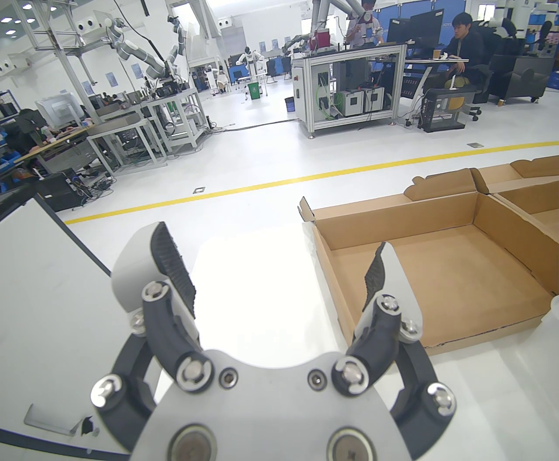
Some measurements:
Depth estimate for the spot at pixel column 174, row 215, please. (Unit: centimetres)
It's 200.5 centimetres away.

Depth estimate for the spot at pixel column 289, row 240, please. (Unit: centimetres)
It's 44.5 centimetres away.

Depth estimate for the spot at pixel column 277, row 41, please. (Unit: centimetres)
It's 549.5 centimetres away.

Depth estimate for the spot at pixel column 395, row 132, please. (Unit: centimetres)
It's 257.8 centimetres away.

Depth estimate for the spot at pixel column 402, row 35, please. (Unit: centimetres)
It's 240.1 centimetres away.

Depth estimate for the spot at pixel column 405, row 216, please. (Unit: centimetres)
It's 37.9 centimetres away.

